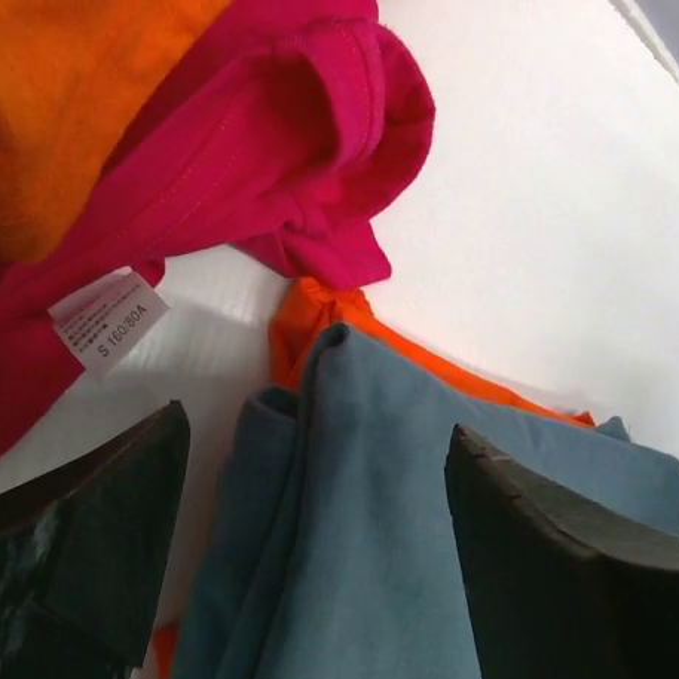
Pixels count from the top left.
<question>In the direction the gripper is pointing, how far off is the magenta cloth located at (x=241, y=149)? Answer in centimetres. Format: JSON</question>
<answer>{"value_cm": 6.7}</answer>
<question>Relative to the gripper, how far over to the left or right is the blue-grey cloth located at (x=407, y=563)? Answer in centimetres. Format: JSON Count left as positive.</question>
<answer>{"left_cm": -2.9}</answer>
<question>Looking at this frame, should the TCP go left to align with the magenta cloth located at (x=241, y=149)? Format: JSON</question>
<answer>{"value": true}</answer>
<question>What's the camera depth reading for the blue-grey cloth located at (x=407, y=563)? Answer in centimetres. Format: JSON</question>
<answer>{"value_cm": 17.8}</answer>
